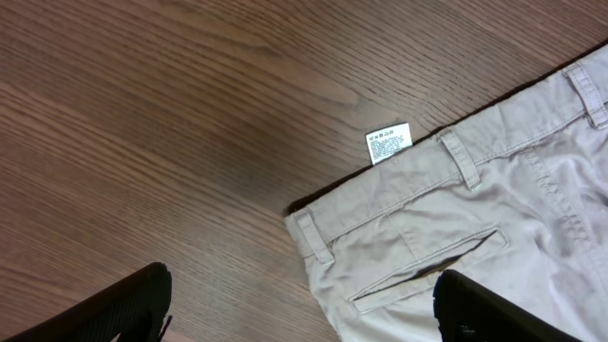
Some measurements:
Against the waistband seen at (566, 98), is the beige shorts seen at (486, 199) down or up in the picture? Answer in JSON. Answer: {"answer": "down"}
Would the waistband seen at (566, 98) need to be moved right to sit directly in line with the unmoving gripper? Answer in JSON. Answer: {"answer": false}
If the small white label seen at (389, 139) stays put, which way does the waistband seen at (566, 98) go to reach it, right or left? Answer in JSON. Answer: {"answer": "left"}
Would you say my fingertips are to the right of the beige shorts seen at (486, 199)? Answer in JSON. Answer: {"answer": false}
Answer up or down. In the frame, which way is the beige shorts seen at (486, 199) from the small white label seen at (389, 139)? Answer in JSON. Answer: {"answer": "down"}
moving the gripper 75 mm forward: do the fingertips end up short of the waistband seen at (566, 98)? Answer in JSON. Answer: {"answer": true}
